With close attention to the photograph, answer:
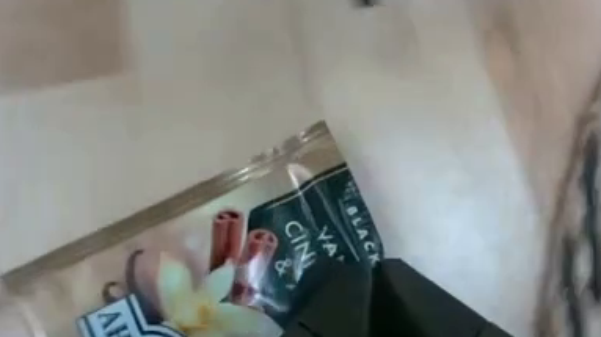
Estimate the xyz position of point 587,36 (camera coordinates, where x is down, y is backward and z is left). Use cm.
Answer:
(-3.5, -13.2, -7.6)

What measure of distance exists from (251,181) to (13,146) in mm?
57

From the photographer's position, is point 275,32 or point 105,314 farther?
point 275,32

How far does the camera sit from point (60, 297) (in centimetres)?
11.0

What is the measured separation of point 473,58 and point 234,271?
3.14 inches

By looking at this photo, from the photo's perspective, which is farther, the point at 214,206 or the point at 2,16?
the point at 2,16

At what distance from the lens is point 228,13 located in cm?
13.4

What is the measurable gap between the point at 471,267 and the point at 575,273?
0.02m

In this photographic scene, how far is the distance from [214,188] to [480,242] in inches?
2.45

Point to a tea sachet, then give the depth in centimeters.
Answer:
(215, 289), 10.6 centimeters

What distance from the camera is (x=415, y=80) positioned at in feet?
0.42

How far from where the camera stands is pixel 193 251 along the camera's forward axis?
0.360ft

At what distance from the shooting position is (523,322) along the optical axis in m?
0.11

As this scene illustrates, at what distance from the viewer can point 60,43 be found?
0.13m

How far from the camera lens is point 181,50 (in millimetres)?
131

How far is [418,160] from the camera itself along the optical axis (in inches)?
4.77

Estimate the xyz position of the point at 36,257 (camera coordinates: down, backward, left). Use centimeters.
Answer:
(2.0, -11.4, 5.8)
